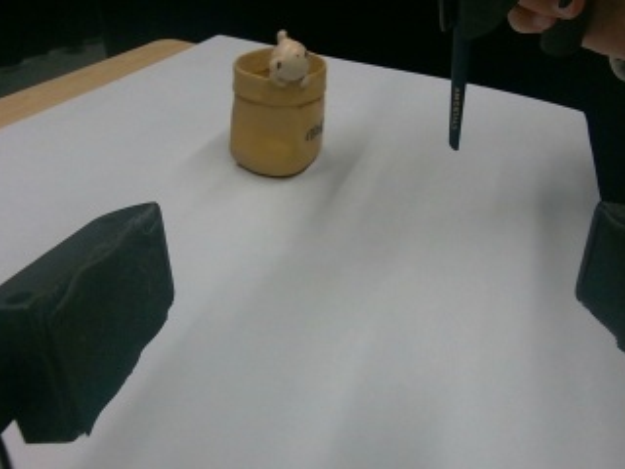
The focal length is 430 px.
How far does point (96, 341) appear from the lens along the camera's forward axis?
2.47 inches

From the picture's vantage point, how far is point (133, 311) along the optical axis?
2.79 inches

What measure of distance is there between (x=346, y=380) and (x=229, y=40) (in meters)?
0.57

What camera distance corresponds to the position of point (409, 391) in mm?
206

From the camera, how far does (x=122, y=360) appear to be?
6.9cm

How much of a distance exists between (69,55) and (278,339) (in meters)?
1.97

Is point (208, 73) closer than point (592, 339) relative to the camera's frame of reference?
No

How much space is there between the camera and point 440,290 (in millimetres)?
259

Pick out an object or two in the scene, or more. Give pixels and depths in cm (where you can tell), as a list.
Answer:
- black pen [458,83]
- yellow pot [278,118]: 31.6 cm

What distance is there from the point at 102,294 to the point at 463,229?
11.11 inches

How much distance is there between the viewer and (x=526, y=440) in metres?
0.19

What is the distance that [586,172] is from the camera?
1.251 feet

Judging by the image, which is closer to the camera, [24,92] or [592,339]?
[592,339]

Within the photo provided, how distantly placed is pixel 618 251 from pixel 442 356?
0.16 meters

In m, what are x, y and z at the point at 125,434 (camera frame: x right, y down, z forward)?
(-0.080, 0.087, 0.189)

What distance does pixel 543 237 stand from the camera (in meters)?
0.30

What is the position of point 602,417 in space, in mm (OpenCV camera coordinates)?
(143, 90, 197)

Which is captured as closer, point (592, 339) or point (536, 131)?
point (592, 339)
